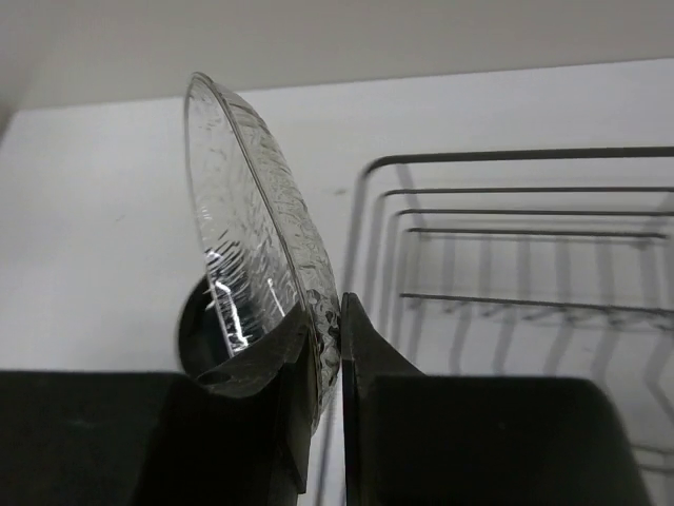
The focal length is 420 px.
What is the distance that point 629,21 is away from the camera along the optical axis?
360 mm

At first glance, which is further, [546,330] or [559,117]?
[559,117]

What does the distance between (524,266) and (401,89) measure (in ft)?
0.78

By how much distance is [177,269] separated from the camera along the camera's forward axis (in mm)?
459

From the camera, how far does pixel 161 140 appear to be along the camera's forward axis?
536 millimetres

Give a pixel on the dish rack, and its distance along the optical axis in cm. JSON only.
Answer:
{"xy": [506, 212], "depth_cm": 38.0}

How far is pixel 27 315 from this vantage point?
49.5 centimetres

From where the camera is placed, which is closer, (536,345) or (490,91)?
(536,345)

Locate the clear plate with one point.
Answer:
(248, 212)

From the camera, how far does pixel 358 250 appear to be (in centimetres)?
40.7

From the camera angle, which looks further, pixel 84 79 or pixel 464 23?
pixel 84 79

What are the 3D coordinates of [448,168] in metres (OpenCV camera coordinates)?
(0.101, -0.081, 0.411)

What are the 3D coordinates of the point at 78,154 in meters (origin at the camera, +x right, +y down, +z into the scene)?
(-0.375, -0.134, 0.573)

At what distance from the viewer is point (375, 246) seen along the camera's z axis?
404 mm

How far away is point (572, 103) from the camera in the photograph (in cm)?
39.8

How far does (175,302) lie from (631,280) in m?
0.43

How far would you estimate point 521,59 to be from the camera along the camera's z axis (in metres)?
0.41

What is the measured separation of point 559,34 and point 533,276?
9.01 inches

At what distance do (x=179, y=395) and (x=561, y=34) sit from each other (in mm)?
461
